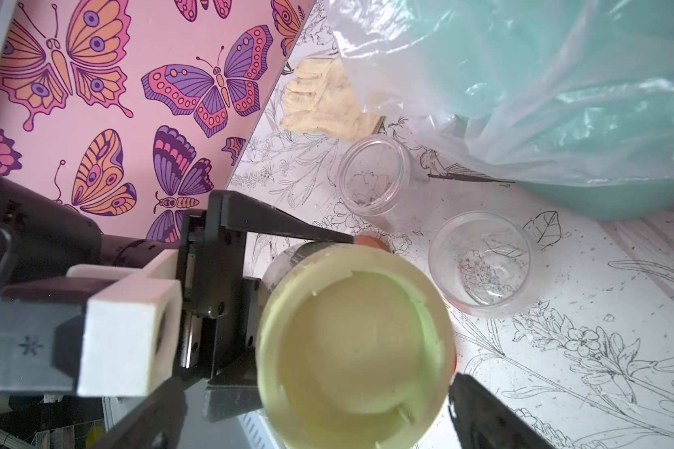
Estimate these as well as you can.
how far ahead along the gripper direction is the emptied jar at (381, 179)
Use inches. around 8.3 in
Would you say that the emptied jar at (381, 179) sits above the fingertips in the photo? yes
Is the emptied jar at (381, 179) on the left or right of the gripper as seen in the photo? right
